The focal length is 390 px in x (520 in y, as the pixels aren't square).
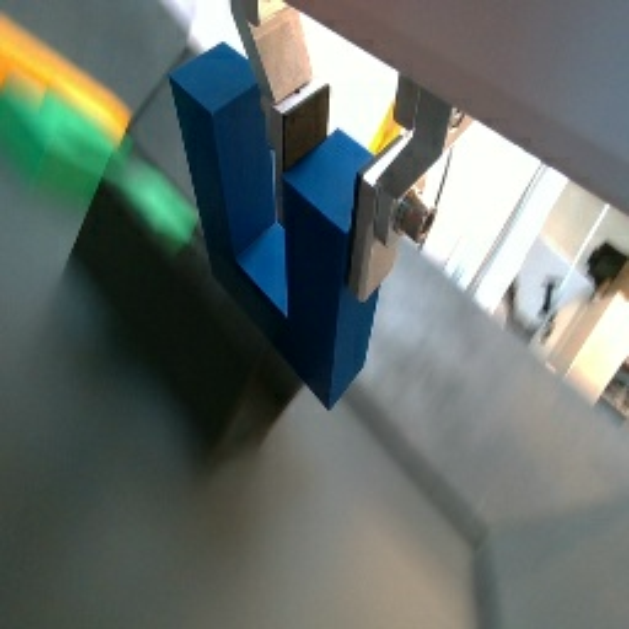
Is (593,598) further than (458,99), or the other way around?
(593,598)

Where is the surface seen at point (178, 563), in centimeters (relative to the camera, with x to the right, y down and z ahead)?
(-3.8, 5.5, 11.4)

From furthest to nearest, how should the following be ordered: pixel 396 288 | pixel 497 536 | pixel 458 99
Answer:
1. pixel 396 288
2. pixel 497 536
3. pixel 458 99

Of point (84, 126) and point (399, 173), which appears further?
point (84, 126)

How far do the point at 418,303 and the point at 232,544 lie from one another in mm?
348

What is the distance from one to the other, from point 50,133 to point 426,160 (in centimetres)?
24.5

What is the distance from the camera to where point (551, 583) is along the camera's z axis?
240mm

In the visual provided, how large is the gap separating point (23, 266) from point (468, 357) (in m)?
0.389

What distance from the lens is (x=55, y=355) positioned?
0.464 feet

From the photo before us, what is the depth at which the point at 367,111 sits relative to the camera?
618 mm

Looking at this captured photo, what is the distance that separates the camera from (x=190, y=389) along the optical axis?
17.5cm

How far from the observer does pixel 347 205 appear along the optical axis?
12.8 cm

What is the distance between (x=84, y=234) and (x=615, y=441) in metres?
0.489

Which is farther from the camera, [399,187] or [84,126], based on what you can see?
[84,126]

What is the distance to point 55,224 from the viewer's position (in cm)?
21.2

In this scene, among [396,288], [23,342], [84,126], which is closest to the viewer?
[23,342]

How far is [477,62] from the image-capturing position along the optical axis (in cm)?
6.2

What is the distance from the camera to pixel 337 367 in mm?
172

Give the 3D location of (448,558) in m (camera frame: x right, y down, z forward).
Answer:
(0.090, 0.115, 0.243)

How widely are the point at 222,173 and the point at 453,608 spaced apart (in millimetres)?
203

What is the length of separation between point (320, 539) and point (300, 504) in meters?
0.015

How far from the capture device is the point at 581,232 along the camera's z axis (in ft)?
10.557

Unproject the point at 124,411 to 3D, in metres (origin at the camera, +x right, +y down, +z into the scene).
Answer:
(-0.069, 0.027, 0.144)
